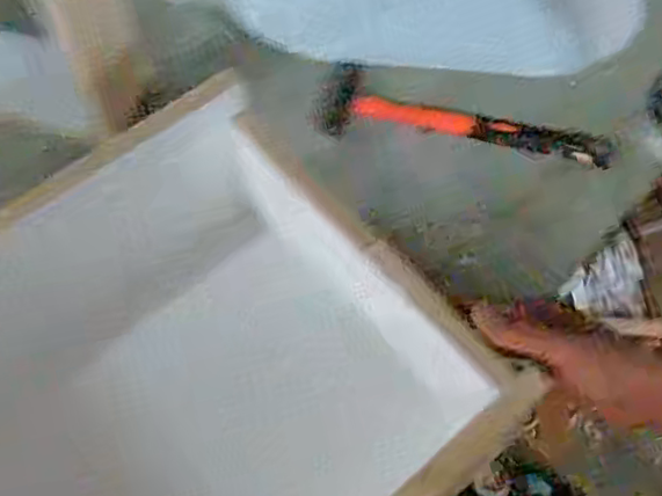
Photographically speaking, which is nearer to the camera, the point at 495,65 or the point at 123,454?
the point at 123,454

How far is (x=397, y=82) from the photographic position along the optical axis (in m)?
0.771

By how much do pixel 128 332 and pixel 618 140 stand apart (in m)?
0.483

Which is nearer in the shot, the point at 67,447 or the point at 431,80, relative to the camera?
the point at 67,447

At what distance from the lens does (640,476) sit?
0.396 m

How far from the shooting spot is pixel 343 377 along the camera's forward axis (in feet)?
2.023

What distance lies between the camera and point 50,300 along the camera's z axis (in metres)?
0.556

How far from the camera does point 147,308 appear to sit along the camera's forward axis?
592 mm

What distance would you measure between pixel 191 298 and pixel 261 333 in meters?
0.063

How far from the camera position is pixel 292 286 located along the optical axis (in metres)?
0.624

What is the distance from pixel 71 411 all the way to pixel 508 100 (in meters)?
0.505

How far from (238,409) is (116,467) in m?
0.100

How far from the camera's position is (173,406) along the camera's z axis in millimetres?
583

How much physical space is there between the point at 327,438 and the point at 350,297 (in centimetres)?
11.7

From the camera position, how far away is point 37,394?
53.8 centimetres

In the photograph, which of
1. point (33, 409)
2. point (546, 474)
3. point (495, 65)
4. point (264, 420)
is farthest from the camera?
point (495, 65)

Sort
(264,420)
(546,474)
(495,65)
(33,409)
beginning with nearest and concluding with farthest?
1. (546,474)
2. (33,409)
3. (264,420)
4. (495,65)

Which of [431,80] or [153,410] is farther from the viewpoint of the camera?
[431,80]

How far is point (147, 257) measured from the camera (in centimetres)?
59.7

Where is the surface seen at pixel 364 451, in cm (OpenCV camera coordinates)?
(2.7, 16.4, 59.9)

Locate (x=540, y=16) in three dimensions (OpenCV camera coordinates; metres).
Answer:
(0.217, -0.240, 0.761)

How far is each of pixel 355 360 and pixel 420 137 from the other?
242 mm

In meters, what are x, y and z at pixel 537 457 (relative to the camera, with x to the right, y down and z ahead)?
(0.118, 0.120, 0.421)
